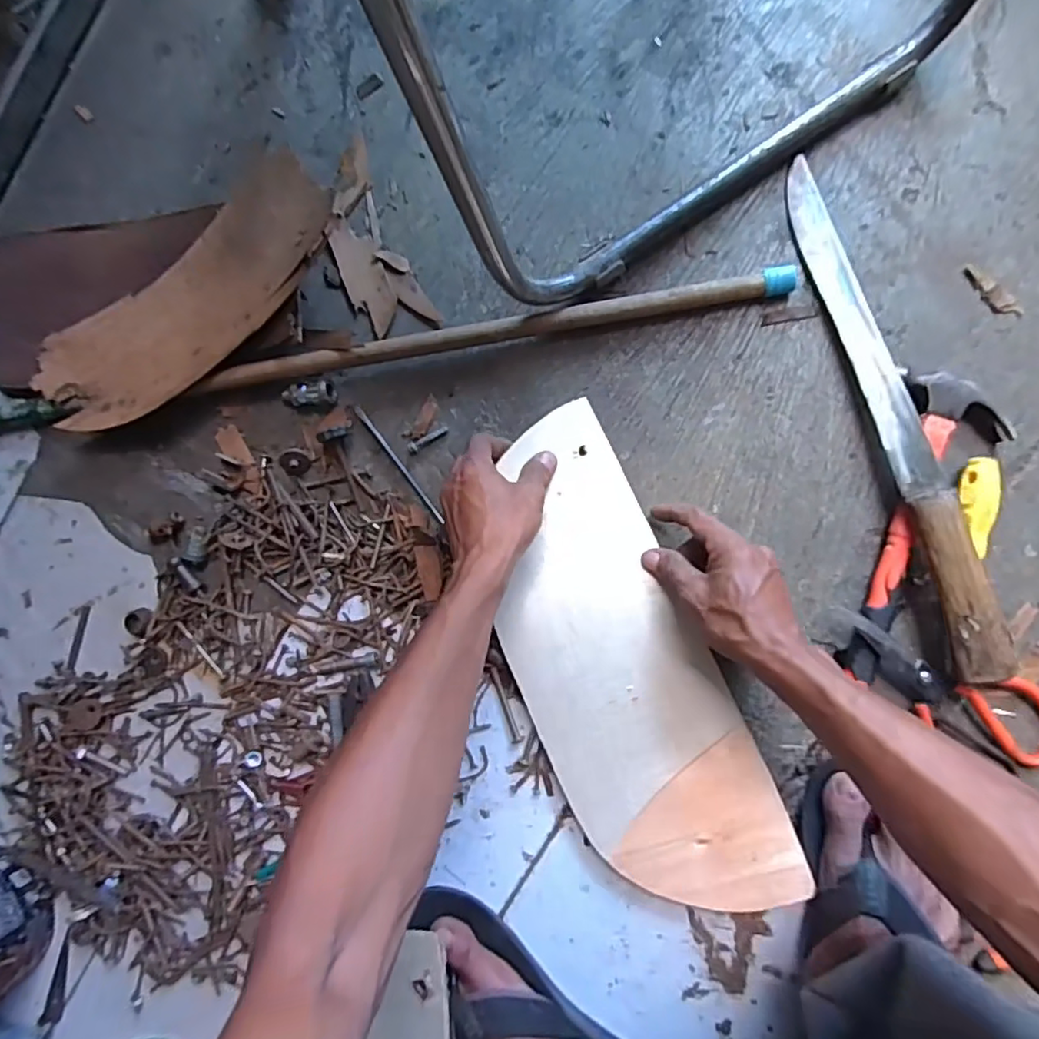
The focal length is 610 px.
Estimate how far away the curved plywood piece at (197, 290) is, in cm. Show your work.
Edges: (56, 424), (329, 193)
Actual size ~ 32.5 cm
Apparent size = sqrt((329 - 56)**2 + (424 - 193)**2) = 358 px
Distance = focal length * actual size / apparent size = 610 * 32.5 / 358 = 55.4 cm
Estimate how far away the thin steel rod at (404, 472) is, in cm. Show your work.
Edges: (354, 405), (444, 524)
Actual size ~ 13.7 cm
Apparent size = sqrt((444 - 354)**2 + (524 - 405)**2) = 149 px
Distance = focal length * actual size / apparent size = 610 * 13.7 / 149 = 56.1 cm
